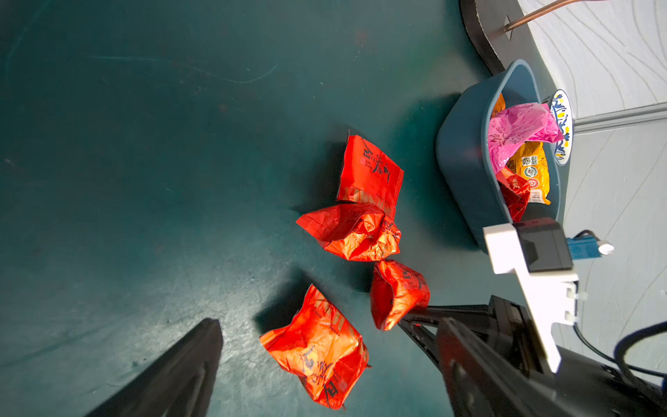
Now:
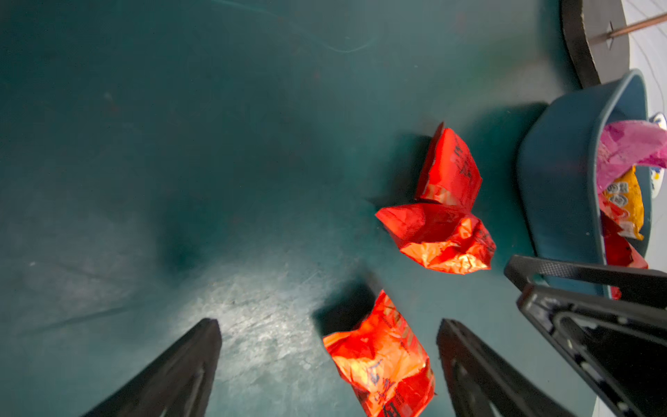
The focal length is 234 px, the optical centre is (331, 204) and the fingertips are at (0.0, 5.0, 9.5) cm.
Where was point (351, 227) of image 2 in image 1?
[278, 235]
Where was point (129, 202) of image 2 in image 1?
[48, 249]
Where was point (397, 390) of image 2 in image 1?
[335, 369]
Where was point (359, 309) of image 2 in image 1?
[297, 306]
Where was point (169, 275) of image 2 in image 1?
[99, 308]
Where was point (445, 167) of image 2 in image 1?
[356, 169]
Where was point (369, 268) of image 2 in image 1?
[302, 268]
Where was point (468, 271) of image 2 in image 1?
[381, 257]
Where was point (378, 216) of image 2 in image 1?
[298, 222]
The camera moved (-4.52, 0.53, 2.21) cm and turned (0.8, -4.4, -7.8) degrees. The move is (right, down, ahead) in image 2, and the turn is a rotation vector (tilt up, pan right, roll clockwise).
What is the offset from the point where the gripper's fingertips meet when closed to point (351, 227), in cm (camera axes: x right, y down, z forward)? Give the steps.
Match in image 1: (278, 235)
Lens distortion: small
Corrected for the turn = (278, 235) rotated by (-0.8, 4.4, 7.8) degrees = (293, 232)
Parallax in x = 293 − 351 = -58 px
Pixels from centre = 293 − 331 = -38 px
Depth = (focal length × move right − pixels from centre × move ahead) ÷ parallax = (234 × (-4.52) − (-38) × 2.21) ÷ (-58) = (-1057.68 − (-83.98)) ÷ (-58) = -973.7 ÷ (-58) = 16.8 cm
Right of the camera = (x − centre x) × depth ÷ focal length = (351 − 331) × 16.8 ÷ 234 = 1.4 cm
Down from the camera = (y − centre y) × depth ÷ focal length = (227 − 204) × 16.8 ÷ 234 = 1.7 cm
From the fingertips = (right, down, depth) − fingertips = (1.4, 1.7, 16.8) − (0.0, 5.0, 9.5) = (1.4, -3.3, 7.3) cm
Would closing now pinch that exact spot? no
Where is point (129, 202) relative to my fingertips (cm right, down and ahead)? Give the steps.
Match in image 1: (48, 249)
Lens distortion: small
Corrected for the turn = (48, 249) rotated by (-0.8, 4.4, 7.8) degrees = (85, 214)
Parallax in x = 85 − 129 = -44 px
Pixels from centre = 85 − 331 = -246 px
Depth = (focal length × move right − pixels from centre × move ahead) ÷ parallax = (234 × (-4.52) − (-246) × 2.21) ÷ (-44) = (-1057.68 − (-543.66)) ÷ (-44) = -514.02 ÷ (-44) = 11.7 cm
Right of the camera = (x − centre x) × depth ÷ focal length = (129 − 331) × 11.7 ÷ 234 = -10.1 cm
Down from the camera = (y − centre y) × depth ÷ focal length = (202 − 204) × 11.7 ÷ 234 = -0.1 cm
From the fingertips = (right, down, depth) − fingertips = (-10.1, -0.1, 11.7) − (0.0, 5.0, 9.5) = (-10.1, -5.1, 2.2) cm
Would closing now pinch that exact spot? no
